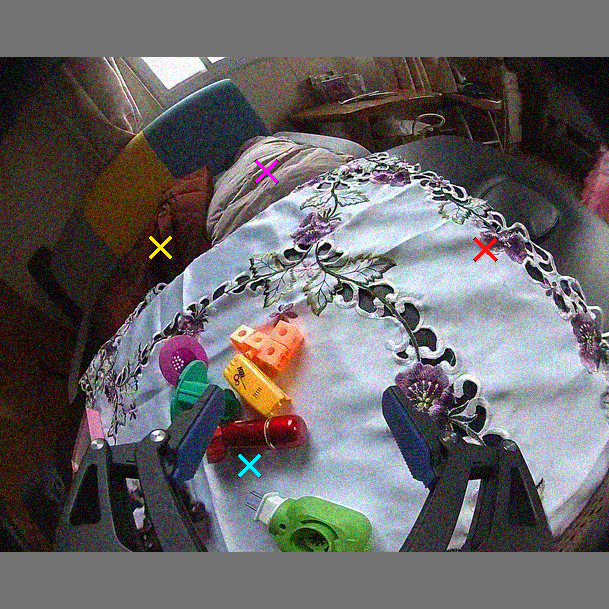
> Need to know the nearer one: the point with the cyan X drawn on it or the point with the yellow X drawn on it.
The point with the cyan X drawn on it
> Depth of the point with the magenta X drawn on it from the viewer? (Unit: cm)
41.9 cm
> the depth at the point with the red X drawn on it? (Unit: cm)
17.3 cm
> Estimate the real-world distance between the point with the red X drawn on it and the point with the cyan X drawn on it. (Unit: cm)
30.0 cm
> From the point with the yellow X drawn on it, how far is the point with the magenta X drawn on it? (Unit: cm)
33.7 cm
